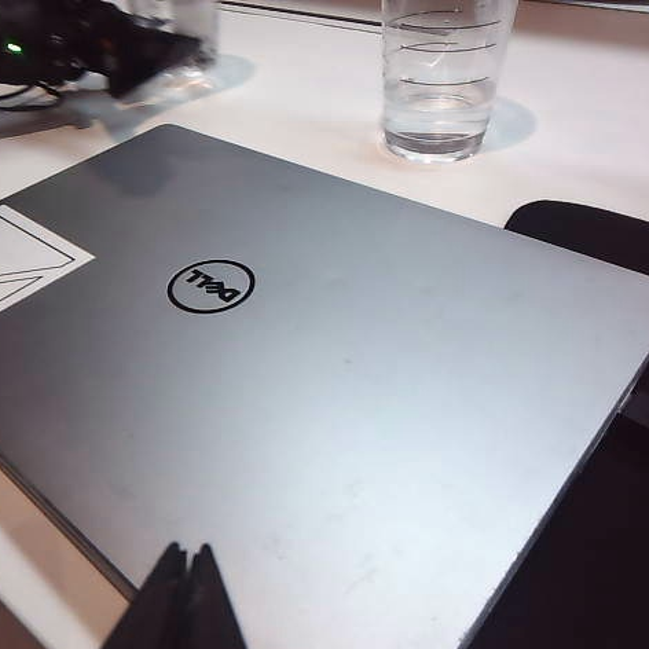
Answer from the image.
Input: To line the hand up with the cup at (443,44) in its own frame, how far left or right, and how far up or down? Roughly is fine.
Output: 11cm right and 3cm up
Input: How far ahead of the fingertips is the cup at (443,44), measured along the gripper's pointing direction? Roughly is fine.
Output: 32cm
